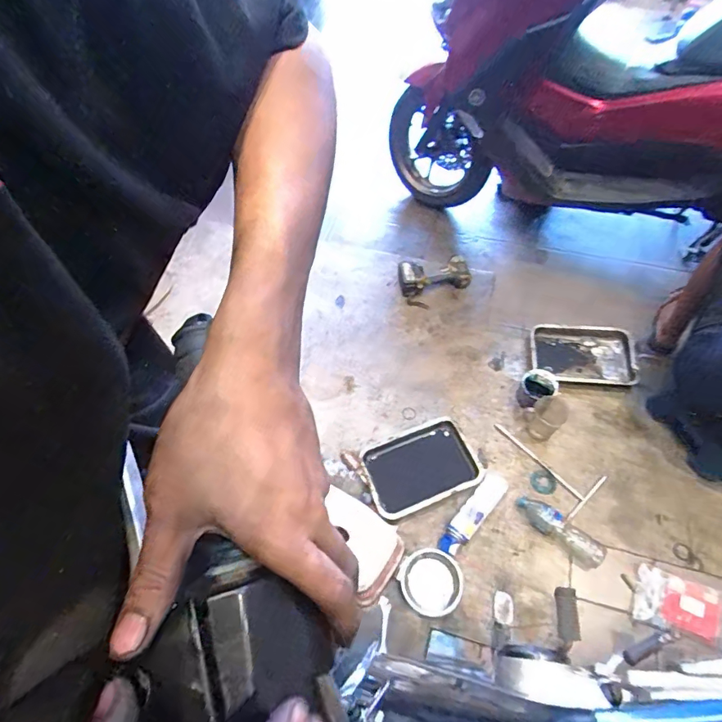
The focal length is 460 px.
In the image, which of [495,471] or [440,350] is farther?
[440,350]

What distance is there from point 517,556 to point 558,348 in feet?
2.18

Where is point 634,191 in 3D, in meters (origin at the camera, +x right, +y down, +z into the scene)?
(0.822, -0.510, 1.382)

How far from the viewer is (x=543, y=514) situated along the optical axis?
1186 mm

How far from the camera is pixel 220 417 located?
8.14 inches

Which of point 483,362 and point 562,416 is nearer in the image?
point 562,416

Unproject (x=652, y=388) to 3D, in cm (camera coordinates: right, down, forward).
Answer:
(84.6, 7.9, 133.4)

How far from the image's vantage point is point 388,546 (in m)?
1.17

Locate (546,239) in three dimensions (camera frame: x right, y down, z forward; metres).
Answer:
(0.688, -0.451, 1.708)

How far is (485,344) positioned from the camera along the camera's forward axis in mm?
1529

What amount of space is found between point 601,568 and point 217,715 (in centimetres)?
127.6

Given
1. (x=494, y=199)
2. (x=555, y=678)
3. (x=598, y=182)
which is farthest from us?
(x=494, y=199)

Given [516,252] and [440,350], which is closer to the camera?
[440,350]

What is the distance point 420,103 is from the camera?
1.61m

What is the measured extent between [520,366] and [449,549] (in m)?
0.62

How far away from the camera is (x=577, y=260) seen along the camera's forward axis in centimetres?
161.2

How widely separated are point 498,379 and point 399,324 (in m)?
0.38

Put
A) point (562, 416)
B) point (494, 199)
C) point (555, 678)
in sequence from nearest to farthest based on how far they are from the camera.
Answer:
1. point (555, 678)
2. point (562, 416)
3. point (494, 199)

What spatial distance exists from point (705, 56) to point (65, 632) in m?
1.49

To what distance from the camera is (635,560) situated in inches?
46.27

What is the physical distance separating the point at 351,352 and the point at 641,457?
3.019 feet

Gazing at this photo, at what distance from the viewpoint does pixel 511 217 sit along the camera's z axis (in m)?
1.70

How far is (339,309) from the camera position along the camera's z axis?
165.6cm
